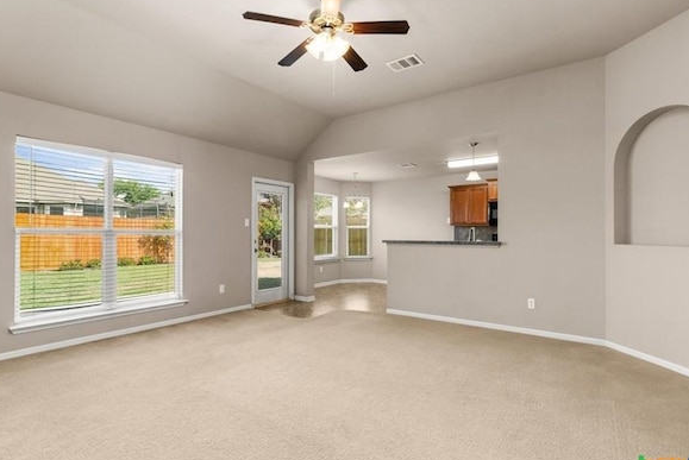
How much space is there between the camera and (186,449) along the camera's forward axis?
2.01m

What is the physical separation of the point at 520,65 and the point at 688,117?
5.35 ft

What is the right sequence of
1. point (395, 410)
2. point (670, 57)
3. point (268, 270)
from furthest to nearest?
point (268, 270)
point (670, 57)
point (395, 410)

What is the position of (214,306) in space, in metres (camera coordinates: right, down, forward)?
(-1.95, 1.15, 5.52)

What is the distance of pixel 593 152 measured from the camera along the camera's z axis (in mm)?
3866

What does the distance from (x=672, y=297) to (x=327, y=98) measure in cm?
445

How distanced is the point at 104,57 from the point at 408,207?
6.61 m

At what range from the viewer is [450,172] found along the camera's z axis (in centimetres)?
801

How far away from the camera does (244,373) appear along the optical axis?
10.2 ft

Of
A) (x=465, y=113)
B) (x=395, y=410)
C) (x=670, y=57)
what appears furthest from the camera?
(x=465, y=113)

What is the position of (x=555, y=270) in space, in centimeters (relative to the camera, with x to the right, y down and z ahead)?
(243, 47, 411)

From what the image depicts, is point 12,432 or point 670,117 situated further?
point 670,117

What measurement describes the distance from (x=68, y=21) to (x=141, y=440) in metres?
3.41

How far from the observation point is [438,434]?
213 centimetres

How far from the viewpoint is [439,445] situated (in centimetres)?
202

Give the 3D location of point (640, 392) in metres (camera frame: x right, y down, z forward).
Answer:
(2.23, 1.23, 2.65)

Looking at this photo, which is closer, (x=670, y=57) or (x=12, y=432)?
(x=12, y=432)

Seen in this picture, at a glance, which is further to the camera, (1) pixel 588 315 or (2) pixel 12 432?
(1) pixel 588 315

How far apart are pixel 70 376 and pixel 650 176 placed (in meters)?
5.65

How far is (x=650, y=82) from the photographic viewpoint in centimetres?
334

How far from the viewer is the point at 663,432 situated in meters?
2.12

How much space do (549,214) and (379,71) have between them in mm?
2582

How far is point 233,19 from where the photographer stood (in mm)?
3257
